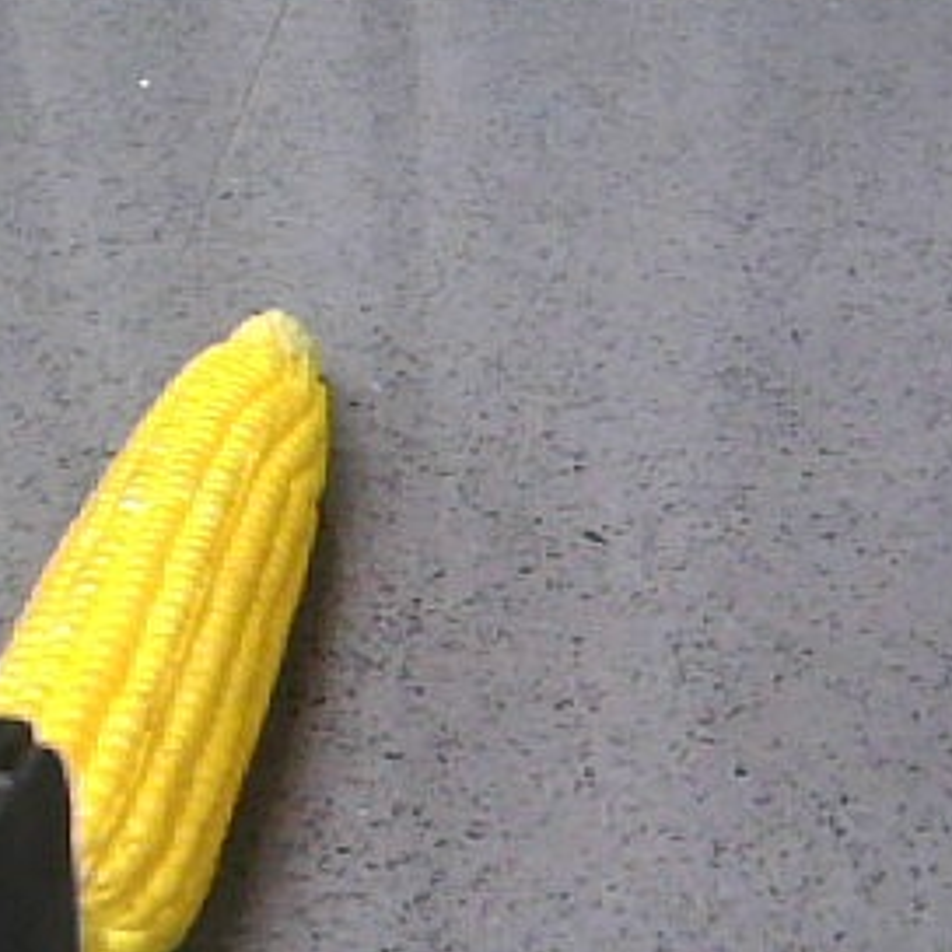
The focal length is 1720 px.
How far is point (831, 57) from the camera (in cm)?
60.7
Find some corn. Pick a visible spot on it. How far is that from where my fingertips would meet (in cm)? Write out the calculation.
Where the fingertips would meet: pixel (579, 828), depth ≈ 11.7 cm
Corn: pixel (138, 666), depth ≈ 30.6 cm
Ahead = object depth − fingertip depth = 30.6 − 11.7 = 18.9 cm
Right of the fingertips ≈ -7.3 cm
Down from the fingertips ≈ 2.3 cm
Distance = √(ahead² + right² + down²) = √(18.9² + (-7.3)² + 2.3²) = 20.4 cm
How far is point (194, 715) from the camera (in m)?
0.305
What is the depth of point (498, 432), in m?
0.434
